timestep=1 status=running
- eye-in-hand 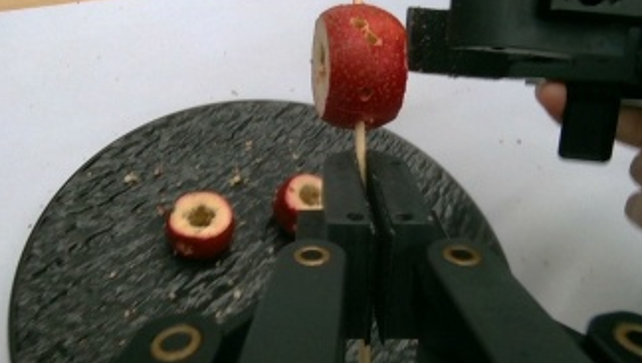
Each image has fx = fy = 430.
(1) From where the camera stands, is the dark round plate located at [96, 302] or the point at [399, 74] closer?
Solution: the point at [399, 74]
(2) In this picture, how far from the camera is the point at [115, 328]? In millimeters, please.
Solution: approx. 162 mm
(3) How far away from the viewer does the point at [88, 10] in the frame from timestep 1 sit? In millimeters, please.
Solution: approx. 336 mm
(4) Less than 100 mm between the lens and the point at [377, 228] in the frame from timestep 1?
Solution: yep
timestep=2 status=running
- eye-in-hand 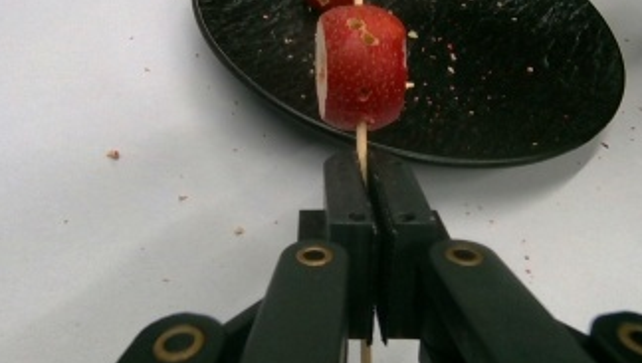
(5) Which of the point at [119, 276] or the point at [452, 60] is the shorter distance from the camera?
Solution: the point at [119, 276]
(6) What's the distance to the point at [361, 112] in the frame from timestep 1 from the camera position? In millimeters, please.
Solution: approx. 94 mm
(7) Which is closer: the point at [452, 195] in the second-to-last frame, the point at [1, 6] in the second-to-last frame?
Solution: the point at [452, 195] in the second-to-last frame
